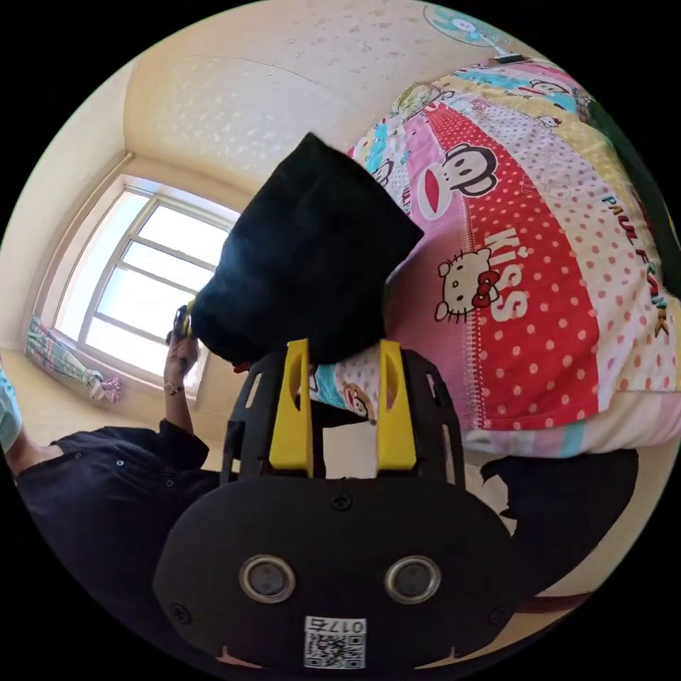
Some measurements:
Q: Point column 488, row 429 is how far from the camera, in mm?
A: About 124 millimetres.
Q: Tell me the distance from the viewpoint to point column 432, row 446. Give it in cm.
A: Estimated at 6.3 centimetres.
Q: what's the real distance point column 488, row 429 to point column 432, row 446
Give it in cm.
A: I get 10.7 centimetres.
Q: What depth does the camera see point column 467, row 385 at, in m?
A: 0.135 metres.
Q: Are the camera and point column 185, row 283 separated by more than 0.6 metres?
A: Yep.
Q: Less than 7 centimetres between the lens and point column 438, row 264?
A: Nope.
